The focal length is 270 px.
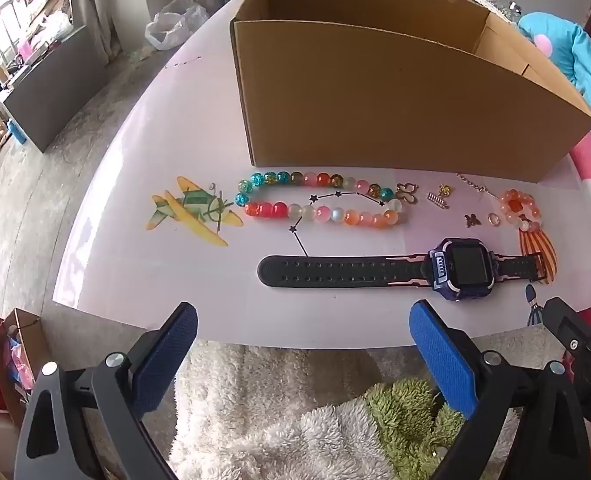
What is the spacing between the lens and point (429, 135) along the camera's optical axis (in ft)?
0.505

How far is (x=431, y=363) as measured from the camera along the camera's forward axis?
3.21 inches

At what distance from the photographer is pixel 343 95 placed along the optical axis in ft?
0.423

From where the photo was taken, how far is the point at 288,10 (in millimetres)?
242

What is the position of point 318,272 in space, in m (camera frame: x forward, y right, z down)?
(0.158, 0.013, 0.019)

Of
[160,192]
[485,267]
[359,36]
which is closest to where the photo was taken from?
[359,36]

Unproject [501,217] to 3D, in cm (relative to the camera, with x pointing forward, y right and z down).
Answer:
(17.9, 17.6, -1.8)

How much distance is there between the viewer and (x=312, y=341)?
14.5 centimetres

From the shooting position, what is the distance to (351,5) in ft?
0.756

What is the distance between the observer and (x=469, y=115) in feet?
0.430

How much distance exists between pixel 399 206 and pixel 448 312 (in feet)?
0.263

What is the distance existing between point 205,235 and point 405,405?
18.6 centimetres

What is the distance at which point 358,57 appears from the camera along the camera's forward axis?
0.104m

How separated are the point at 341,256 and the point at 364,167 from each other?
0.243ft

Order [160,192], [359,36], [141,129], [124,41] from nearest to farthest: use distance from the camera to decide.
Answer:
[359,36], [160,192], [141,129], [124,41]

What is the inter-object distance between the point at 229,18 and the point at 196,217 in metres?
0.384

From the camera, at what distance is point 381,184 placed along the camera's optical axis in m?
0.187

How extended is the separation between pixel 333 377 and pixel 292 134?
0.177 metres

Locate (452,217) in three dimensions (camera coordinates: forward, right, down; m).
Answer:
(0.177, 0.119, -0.016)

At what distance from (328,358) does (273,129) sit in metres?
0.171

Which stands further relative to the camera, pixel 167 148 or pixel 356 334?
pixel 167 148

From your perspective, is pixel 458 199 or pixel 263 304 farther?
pixel 458 199

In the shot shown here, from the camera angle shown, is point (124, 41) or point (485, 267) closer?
point (485, 267)
